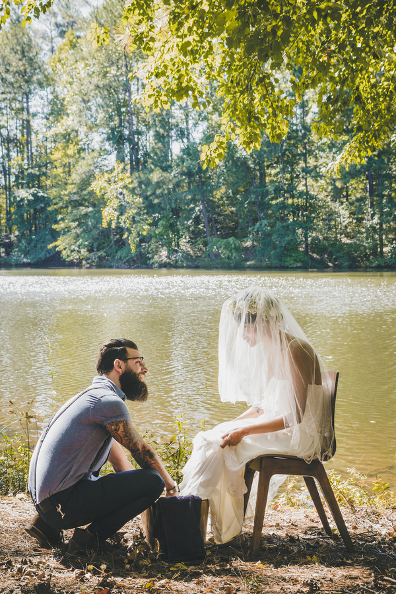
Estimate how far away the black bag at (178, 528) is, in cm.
253.7
